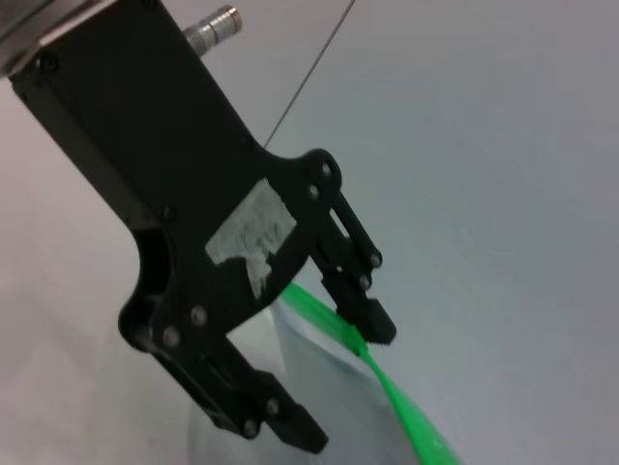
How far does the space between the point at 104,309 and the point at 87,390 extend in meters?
0.072

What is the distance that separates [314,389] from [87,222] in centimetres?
21.6

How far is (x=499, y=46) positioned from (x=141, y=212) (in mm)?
359

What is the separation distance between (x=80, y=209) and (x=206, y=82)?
0.332 m

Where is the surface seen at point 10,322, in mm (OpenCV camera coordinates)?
(-171, 50, 332)

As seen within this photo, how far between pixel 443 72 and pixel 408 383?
248 millimetres

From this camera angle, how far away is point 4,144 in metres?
0.463

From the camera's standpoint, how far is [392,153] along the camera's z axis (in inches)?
19.31

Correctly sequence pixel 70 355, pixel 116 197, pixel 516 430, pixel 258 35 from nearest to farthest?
pixel 116 197
pixel 70 355
pixel 516 430
pixel 258 35

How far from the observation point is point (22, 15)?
0.133 metres

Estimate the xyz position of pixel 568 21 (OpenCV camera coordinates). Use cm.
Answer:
(17.4, -14.6, 40.9)

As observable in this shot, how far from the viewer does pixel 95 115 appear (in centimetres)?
14.7

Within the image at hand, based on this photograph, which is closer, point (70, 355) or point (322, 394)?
point (70, 355)

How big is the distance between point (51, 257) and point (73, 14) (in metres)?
0.292

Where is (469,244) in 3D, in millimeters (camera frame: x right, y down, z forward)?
(117, 8, 446)

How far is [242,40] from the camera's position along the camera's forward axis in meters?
0.595

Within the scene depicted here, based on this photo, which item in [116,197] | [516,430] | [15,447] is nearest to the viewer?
[116,197]

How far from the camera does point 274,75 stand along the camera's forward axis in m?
0.569

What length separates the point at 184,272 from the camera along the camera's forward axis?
0.167 m

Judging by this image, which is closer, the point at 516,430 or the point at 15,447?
the point at 15,447

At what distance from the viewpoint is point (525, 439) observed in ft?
1.344

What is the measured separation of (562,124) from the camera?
40.8cm

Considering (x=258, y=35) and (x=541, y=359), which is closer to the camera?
(x=541, y=359)
